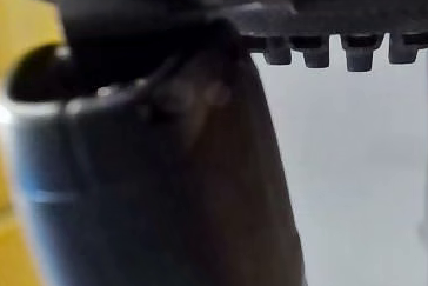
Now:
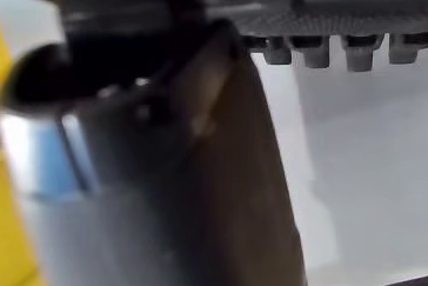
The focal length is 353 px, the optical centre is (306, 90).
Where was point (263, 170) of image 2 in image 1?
on the gripper
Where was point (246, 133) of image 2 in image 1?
on the gripper
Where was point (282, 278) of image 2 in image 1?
on the gripper
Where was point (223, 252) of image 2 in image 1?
on the gripper
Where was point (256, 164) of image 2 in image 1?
on the gripper
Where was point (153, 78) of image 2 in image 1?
on the gripper
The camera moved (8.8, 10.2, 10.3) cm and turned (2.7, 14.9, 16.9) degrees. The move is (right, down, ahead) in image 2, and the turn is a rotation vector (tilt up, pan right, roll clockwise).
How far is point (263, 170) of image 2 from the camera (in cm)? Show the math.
Match in image 1: it moves with the camera, so can't triangulate
Depth ≈ 6.9 cm
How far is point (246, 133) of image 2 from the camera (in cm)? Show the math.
Match in image 1: it moves with the camera, so can't triangulate
Depth ≈ 6.4 cm
